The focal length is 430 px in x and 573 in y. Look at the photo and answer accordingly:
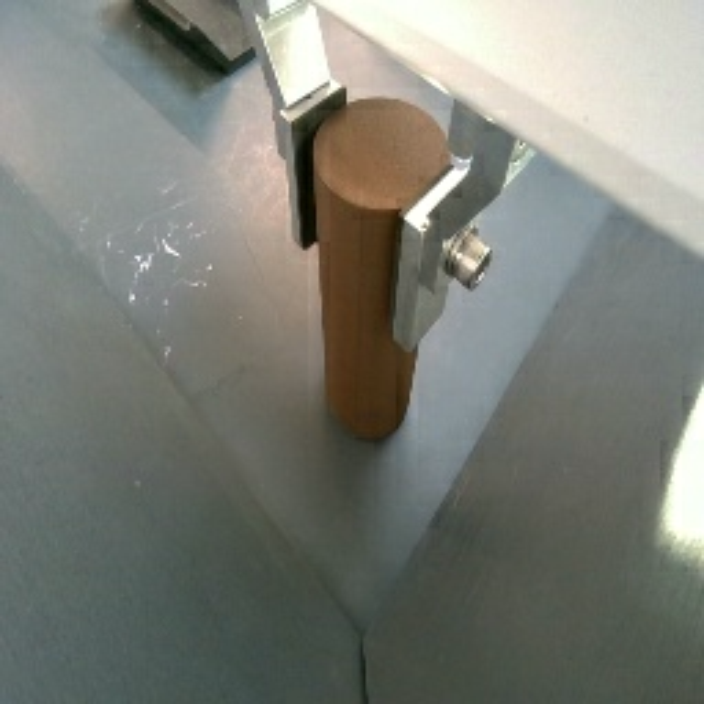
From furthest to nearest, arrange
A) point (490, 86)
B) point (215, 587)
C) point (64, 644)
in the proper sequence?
point (215, 587) > point (64, 644) > point (490, 86)

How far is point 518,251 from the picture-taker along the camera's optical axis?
9.76 inches

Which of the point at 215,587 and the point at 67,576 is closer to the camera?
the point at 67,576

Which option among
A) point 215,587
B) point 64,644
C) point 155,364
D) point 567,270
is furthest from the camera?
point 567,270

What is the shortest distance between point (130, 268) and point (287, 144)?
0.144 meters

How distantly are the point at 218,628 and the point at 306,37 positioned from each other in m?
0.133

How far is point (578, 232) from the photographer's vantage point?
0.256 metres

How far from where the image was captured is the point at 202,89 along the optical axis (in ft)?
0.977

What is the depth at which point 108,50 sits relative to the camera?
0.313 metres

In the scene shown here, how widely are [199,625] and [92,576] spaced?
0.031 metres

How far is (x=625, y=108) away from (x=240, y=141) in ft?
0.824

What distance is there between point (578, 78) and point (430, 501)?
14.5 cm

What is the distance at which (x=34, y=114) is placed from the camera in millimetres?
281

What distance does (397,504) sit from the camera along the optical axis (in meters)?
0.186

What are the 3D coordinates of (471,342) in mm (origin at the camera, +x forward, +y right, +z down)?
(221, 66, -4)

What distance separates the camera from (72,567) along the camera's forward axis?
0.116 m

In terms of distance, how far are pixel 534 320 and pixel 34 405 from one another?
22.5 cm

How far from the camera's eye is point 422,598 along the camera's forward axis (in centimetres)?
16.7

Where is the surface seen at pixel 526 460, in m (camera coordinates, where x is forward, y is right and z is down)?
(0.176, 0.075, 0.034)

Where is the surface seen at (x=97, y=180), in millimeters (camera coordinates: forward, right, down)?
(258, -149, -78)

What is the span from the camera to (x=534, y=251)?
0.248 metres

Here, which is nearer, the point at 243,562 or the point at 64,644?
the point at 64,644

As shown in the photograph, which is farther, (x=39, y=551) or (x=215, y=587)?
(x=215, y=587)
